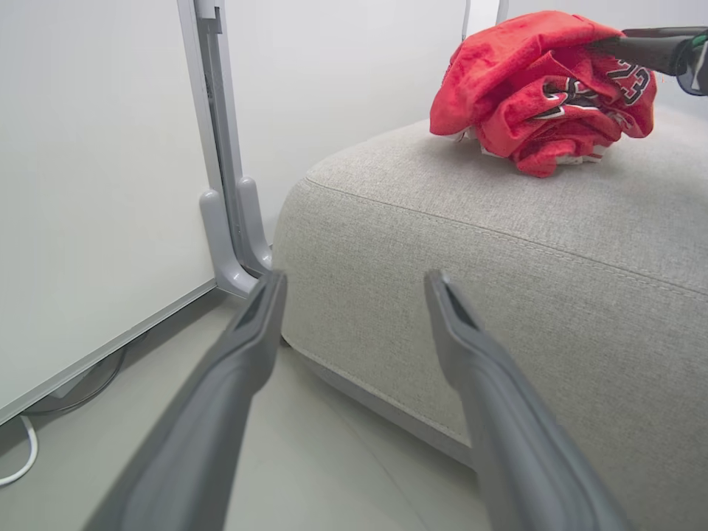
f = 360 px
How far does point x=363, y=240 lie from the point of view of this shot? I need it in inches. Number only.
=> 13.5
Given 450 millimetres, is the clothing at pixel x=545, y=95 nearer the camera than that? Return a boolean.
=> True
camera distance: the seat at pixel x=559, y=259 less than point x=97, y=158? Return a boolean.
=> True
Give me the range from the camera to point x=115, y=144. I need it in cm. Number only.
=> 45.8
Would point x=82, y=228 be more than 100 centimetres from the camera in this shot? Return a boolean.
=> False
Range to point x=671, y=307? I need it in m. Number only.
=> 0.227
